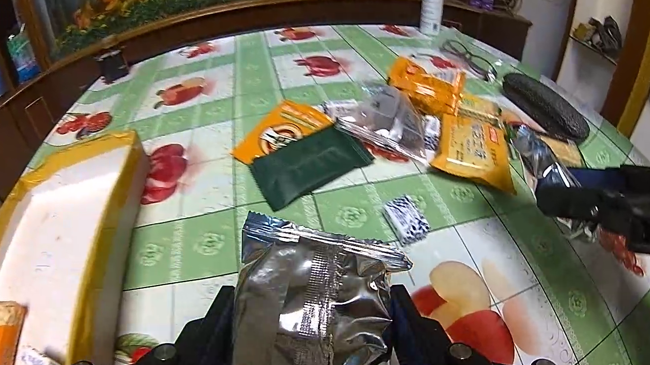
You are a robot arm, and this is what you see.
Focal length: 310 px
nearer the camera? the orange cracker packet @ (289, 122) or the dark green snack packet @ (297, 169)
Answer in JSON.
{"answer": "dark green snack packet"}
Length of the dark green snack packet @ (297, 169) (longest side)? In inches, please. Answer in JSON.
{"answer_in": 3.6}
